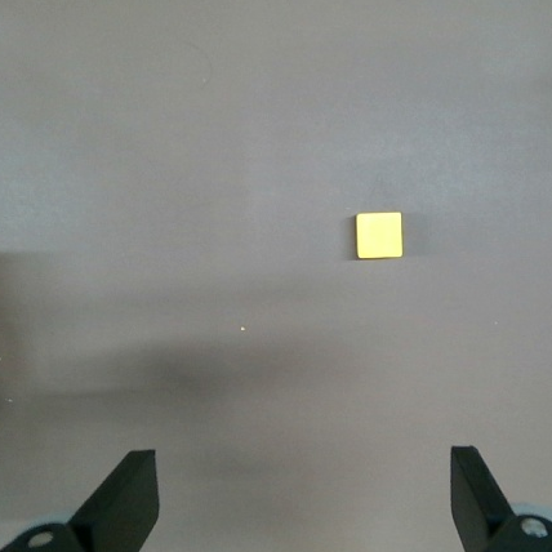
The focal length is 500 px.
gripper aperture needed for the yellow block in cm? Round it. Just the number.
5
